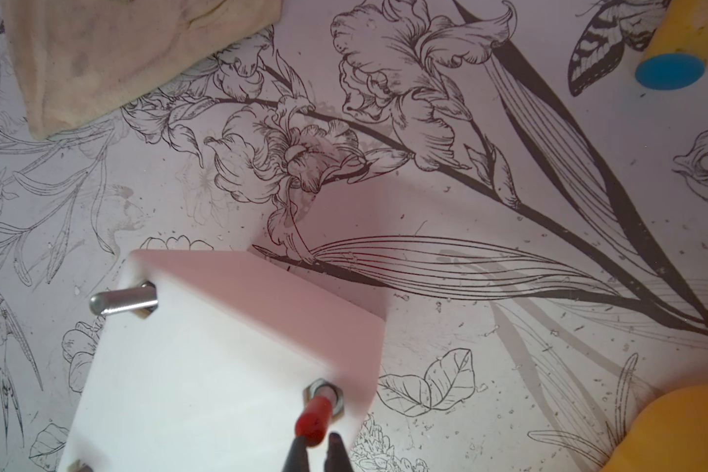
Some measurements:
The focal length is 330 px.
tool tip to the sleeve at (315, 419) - 1 cm
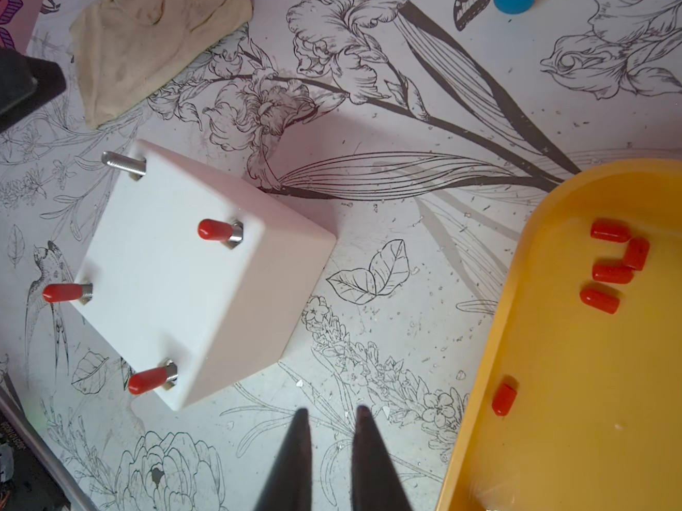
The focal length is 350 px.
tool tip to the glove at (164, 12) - 41 cm
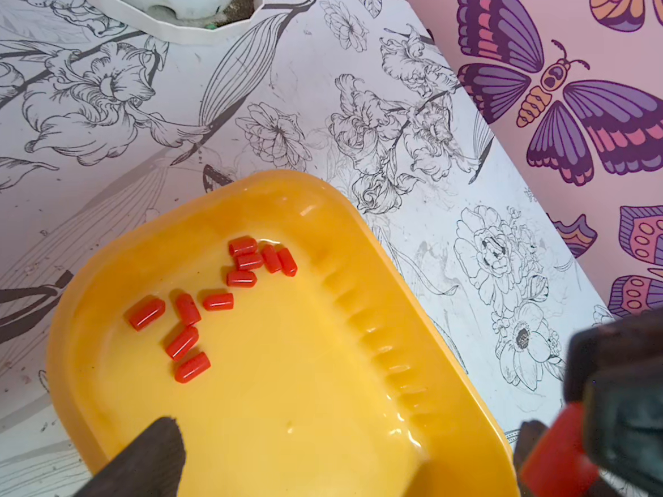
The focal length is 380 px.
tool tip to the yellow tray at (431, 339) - 15 cm
